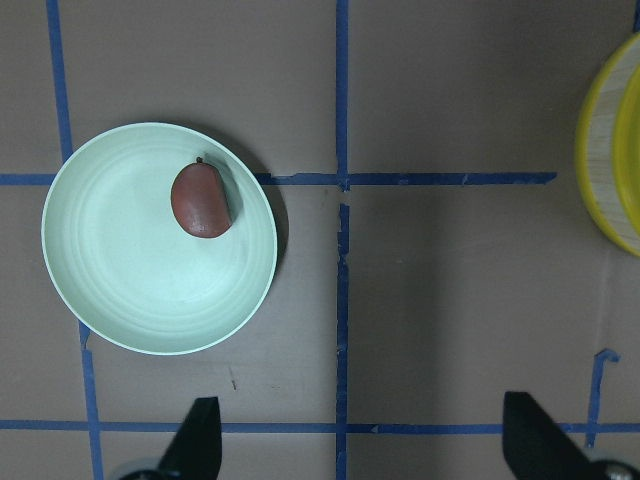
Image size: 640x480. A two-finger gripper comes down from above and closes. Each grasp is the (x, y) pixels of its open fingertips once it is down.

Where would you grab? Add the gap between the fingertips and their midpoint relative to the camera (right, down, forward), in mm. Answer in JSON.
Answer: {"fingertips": [[169, 209], [240, 190]], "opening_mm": 63, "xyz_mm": [-100, -36, 395]}

